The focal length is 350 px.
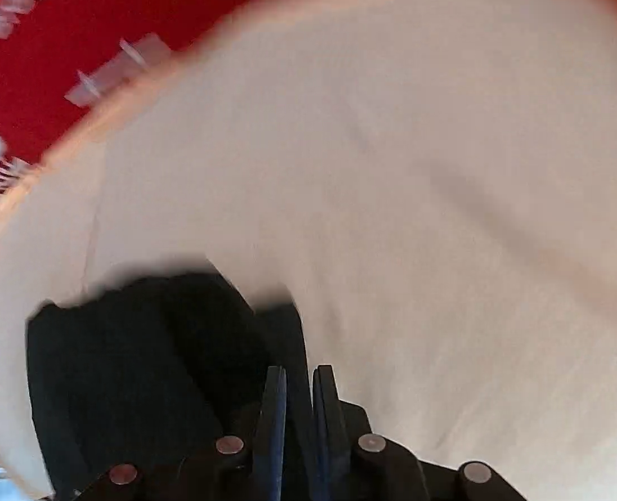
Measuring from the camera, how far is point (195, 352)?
0.220 meters

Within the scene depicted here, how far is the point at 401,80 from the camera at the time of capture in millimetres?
230

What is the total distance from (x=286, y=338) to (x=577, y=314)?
17.3 cm

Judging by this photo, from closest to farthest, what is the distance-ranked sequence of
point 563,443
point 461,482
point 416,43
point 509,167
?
point 461,482
point 563,443
point 509,167
point 416,43

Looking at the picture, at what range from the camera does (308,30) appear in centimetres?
28.6

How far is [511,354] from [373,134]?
0.162m

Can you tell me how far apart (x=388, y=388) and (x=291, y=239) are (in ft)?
0.360

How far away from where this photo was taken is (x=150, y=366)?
226 mm

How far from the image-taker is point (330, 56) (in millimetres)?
264

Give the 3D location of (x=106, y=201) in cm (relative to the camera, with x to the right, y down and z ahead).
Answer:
(-22.4, -6.0, 33.9)

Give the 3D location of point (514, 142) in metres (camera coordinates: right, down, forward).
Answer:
(0.131, -0.073, 0.186)

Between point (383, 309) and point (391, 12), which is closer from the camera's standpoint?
point (383, 309)

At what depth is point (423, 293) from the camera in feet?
0.606

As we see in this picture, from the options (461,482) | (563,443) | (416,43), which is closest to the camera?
(461,482)

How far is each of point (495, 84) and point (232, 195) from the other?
213 mm

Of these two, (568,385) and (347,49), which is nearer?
(568,385)

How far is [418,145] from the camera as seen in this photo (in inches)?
8.28

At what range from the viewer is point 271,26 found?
307 millimetres

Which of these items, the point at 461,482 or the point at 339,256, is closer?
the point at 461,482

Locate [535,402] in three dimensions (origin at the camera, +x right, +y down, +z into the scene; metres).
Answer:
(0.121, 0.075, 0.140)

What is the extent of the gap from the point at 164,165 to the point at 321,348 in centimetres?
22.9

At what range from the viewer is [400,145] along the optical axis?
0.215m

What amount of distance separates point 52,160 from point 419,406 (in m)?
0.618
